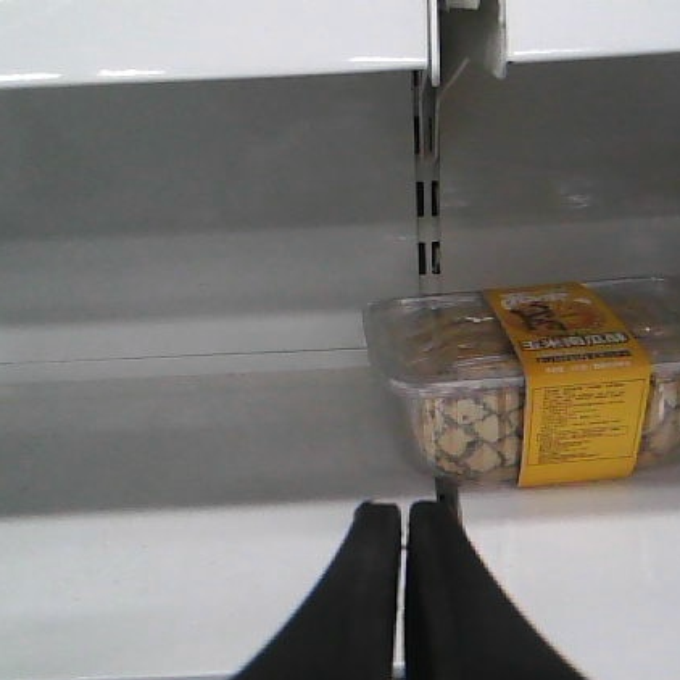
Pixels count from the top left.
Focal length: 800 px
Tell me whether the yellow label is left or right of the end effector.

right

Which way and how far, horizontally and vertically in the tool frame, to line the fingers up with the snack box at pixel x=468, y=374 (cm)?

right 3.9cm and down 10.4cm

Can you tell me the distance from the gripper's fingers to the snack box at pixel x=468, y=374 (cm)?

approx. 34.9cm

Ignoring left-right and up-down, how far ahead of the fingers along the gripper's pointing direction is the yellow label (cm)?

approx. 32.7cm

